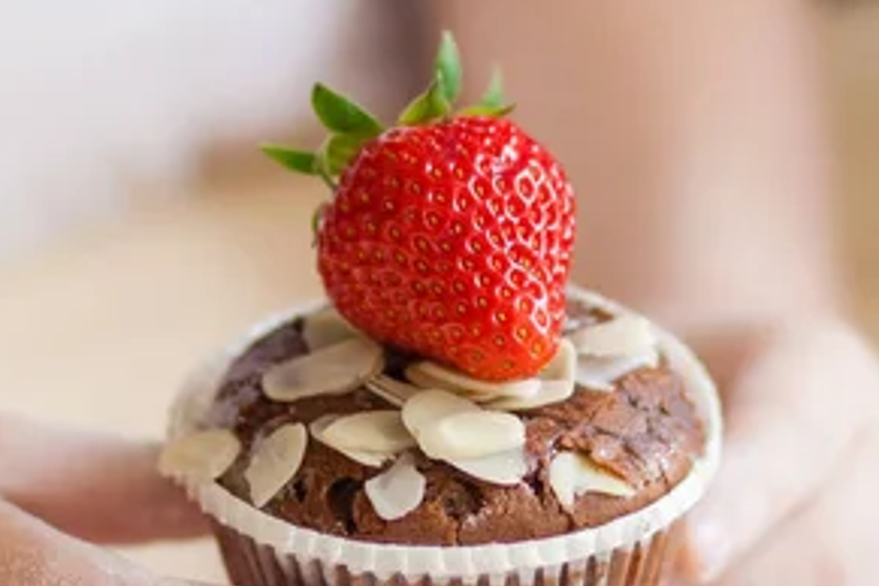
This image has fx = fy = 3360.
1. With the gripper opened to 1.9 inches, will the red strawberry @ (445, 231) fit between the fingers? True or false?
true
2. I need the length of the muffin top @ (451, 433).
2.5 inches
